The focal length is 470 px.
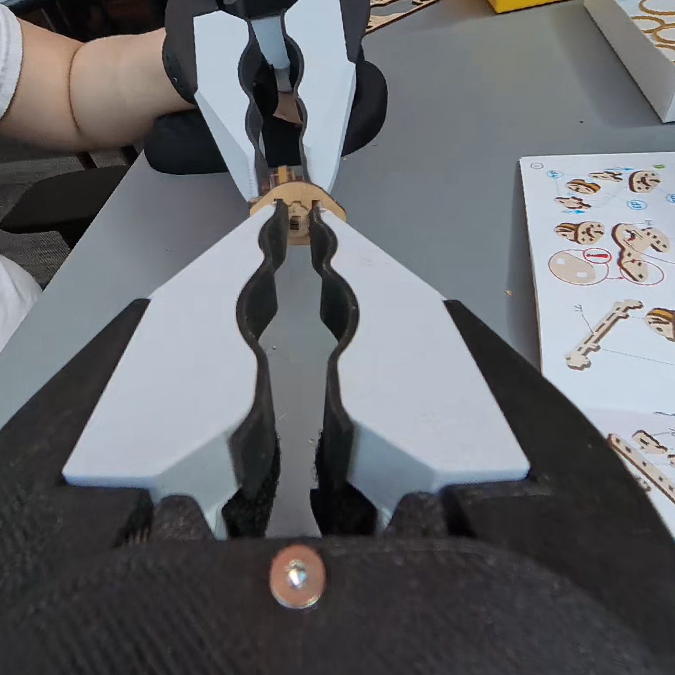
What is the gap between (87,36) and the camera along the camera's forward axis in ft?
2.365

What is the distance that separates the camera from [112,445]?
0.070 metres

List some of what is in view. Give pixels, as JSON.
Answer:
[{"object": "disc", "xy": [296, 202]}]

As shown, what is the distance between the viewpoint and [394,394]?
0.079 meters

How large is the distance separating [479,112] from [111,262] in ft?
0.846

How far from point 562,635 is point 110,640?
0.144ft

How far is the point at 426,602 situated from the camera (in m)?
0.055

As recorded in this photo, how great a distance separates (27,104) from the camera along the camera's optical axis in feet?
1.142

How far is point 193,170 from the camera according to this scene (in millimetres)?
315

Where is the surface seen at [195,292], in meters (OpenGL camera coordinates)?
(-0.030, 0.010, -0.095)

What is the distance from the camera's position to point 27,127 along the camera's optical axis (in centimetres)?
36.4

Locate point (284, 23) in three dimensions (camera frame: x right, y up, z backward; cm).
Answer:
(-2.3, 13.6, -18.0)

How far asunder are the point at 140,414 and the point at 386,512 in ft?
0.136

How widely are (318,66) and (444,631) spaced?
186 mm

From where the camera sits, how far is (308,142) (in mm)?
172
